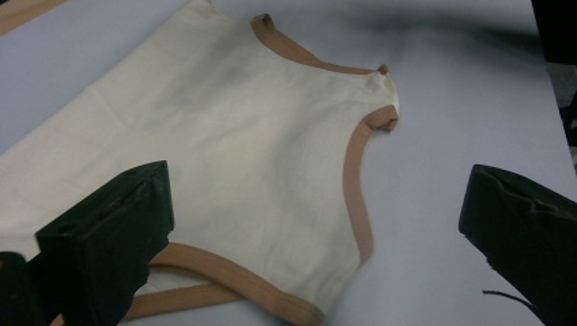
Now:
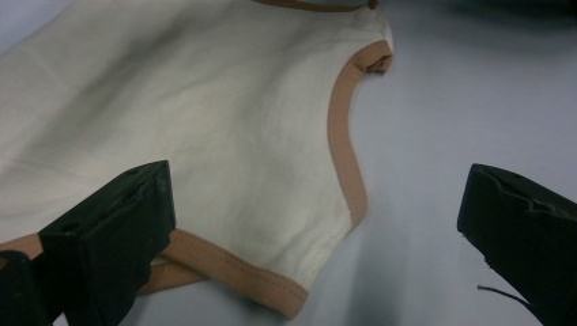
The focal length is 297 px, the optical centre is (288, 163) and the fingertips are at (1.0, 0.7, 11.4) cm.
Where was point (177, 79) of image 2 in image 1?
[216, 126]
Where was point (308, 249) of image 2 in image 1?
[326, 281]
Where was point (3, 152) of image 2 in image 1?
[75, 180]
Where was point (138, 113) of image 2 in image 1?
[184, 154]
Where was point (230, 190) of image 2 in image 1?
[264, 227]
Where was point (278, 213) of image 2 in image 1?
[302, 250]
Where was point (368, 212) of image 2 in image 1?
[374, 253]
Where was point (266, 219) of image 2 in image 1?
[292, 254]
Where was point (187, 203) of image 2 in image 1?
[228, 235]
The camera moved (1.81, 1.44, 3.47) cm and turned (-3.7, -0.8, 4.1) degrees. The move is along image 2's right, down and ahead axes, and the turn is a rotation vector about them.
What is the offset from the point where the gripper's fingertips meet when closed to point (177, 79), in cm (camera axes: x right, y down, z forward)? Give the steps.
In image 1: (216, 126)
Lens distortion: small
Corrected for the turn = (216, 126) rotated by (3.7, 0.8, -4.1) degrees = (217, 112)
Shift in x = 217 - 177 = 40 px
Pixels from centre = 217 - 288 = -71 px
Depth = (focal length · move right - pixels from centre · move ahead) / shift = (297 · 1.81 - (-71) · 3.47) / 40 = (537.57 - (-246.37)) / 40 = 783.94 / 40 = 19.6 cm
Right of the camera = (x - centre x) · depth / focal length = (177 - 288) · 19.6 / 297 = -7.3 cm
Down from the camera = (y - centre y) · depth / focal length = (79 - 163) · 19.6 / 297 = -5.5 cm
Offset = (right, down, depth) - fingertips = (-7.3, -5.5, 19.6) - (1.0, 0.7, 11.4) = (-8.3, -6.2, 8.2) cm
Between the fingers? no
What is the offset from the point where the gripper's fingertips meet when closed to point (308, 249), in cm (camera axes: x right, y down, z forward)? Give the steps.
In image 1: (326, 281)
Lens distortion: small
Corrected for the turn = (326, 281) rotated by (3.7, 0.8, -4.1) degrees = (337, 256)
Shift in x = 337 - 308 = 29 px
Pixels from centre = 337 - 288 = 49 px
Depth = (focal length · move right - pixels from centre · move ahead) / shift = (297 · 1.81 - 49 · 3.47) / 29 = (537.57 - 170.03) / 29 = 367.54 / 29 = 12.7 cm
Right of the camera = (x - centre x) · depth / focal length = (308 - 288) · 12.7 / 297 = 0.9 cm
Down from the camera = (y - centre y) · depth / focal length = (249 - 163) · 12.7 / 297 = 3.7 cm
Offset = (right, down, depth) - fingertips = (0.9, 3.7, 12.7) - (1.0, 0.7, 11.4) = (-0.1, 3.0, 1.3) cm
Between the fingers? no
